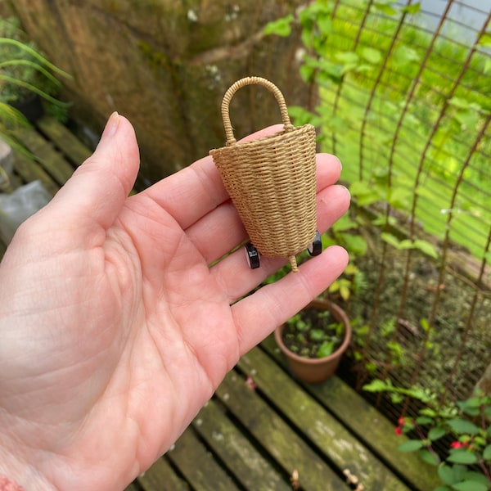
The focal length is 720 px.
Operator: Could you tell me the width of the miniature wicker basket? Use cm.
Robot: 3.7
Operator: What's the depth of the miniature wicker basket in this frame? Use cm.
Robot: 29.3
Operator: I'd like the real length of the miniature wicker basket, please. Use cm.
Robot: 8.2
